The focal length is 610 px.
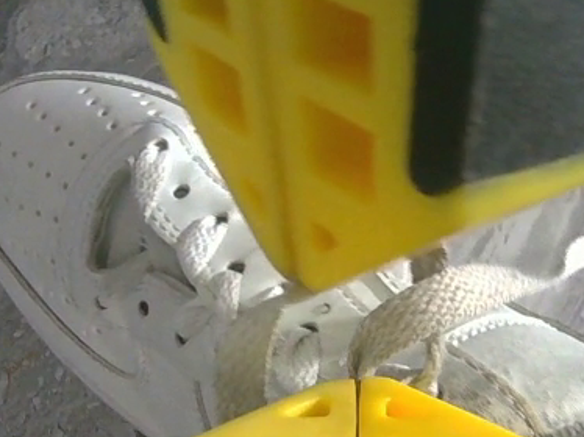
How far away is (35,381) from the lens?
0.233 metres

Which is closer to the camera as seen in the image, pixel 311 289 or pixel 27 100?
pixel 311 289

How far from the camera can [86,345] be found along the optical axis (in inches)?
7.03

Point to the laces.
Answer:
[466, 292]

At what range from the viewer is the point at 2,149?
7.22 inches

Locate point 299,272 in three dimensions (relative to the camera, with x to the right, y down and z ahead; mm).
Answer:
(1, 7, 80)

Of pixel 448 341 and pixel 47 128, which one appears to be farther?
pixel 47 128

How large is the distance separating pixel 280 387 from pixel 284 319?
0.053 ft

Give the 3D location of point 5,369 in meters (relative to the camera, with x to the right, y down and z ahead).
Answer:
(-0.105, 0.055, 0.237)

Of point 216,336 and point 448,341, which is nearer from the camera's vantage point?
point 448,341

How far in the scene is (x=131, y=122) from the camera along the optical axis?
166 millimetres

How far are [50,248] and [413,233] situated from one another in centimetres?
13.8

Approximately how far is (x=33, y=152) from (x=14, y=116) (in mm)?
17

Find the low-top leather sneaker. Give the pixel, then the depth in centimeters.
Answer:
(44, 170), 17.3 centimeters

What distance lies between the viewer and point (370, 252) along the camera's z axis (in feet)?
0.208

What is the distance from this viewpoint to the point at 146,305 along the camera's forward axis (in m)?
0.155

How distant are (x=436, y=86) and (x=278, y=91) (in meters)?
0.021

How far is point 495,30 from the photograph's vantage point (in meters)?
0.038

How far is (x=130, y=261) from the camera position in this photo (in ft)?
0.505
